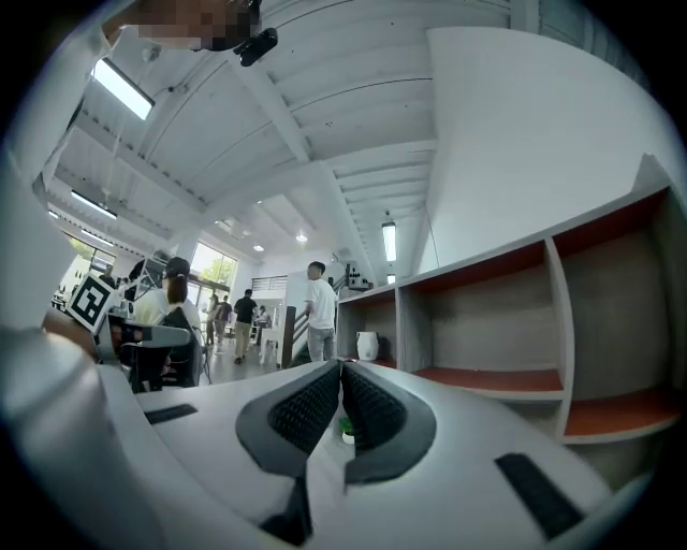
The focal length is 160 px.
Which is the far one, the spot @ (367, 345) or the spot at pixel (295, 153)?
the spot at pixel (295, 153)
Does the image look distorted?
Yes, it has a strong fisheye distortion with dark corners.
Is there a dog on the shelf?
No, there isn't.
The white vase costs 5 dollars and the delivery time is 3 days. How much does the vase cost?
5 dollars
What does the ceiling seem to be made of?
It seems to be white-painted metal sheeting with beams.
